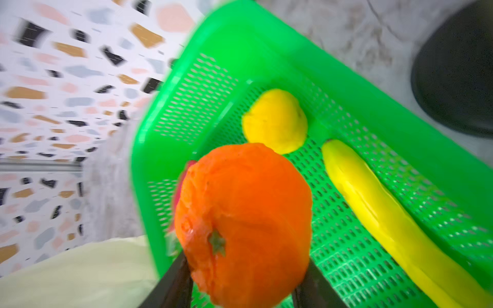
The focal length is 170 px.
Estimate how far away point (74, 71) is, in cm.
34.9
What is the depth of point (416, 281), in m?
0.137
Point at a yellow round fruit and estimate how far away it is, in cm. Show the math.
Pixel: (274, 124)
Edges: (249, 109), (307, 132)
Size in pixels = sqrt((307 - 249)^2 + (132 - 109)^2) = 62 px
True size: about 6.7 cm
Depth = focal length * true size / size in pixels = 170 * 6.7 / 62 = 18.4 cm
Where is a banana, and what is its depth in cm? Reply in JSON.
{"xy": [444, 280], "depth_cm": 12.5}
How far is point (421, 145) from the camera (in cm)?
9.5
